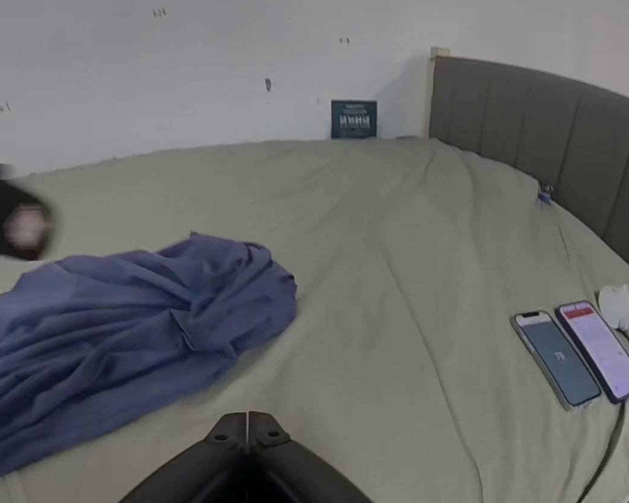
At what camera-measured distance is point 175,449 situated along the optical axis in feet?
0.75

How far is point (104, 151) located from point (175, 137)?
0.27m

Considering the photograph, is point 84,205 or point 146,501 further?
point 84,205

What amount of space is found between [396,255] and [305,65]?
0.86 m

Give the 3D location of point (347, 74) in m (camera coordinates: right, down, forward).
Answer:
(0.138, -0.618, 1.106)

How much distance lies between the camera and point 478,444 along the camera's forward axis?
0.25 metres

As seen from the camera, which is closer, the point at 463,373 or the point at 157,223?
the point at 463,373

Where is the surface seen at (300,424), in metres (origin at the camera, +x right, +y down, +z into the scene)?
(-0.007, 0.145, 0.264)

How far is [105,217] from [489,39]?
58.83 inches

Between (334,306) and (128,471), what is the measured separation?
275mm

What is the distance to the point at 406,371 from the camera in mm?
319

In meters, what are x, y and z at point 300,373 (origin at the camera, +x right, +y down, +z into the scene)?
(-0.011, 0.115, 0.308)

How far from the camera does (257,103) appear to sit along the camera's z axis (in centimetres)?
108.5

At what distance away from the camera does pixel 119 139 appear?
1.00 metres

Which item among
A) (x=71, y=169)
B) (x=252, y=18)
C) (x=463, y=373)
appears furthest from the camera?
(x=252, y=18)

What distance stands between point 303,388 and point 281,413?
34mm

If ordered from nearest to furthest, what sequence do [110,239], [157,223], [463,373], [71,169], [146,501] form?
[146,501] < [463,373] < [110,239] < [157,223] < [71,169]

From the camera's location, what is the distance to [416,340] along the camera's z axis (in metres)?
0.35

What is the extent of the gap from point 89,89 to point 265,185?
2.578 ft

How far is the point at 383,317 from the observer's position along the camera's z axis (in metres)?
0.38

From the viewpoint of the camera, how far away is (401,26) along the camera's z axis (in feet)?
3.44

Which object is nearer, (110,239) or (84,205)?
(110,239)

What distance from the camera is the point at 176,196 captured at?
0.64 metres
